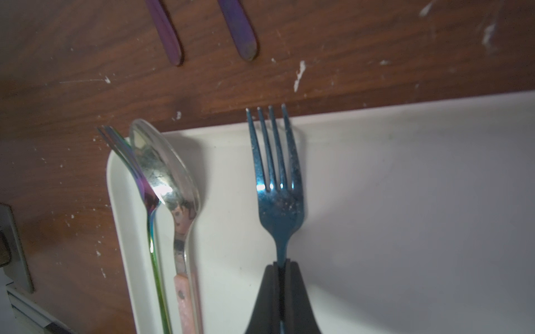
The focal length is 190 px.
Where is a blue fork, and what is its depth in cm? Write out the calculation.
Position in the image: (281, 206)
Endpoints: (256, 189), (301, 183)
Size in the image = sqrt((301 - 256)^2 + (189 - 183)^2) = 45 px
Physical size: about 2.2 cm
Distance = focal length * physical size / size in the image = 190 * 2.2 / 45 = 9.3 cm
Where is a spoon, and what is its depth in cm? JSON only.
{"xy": [166, 173], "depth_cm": 10.5}
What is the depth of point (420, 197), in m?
0.076
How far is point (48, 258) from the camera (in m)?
0.268
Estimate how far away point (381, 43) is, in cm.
7.5
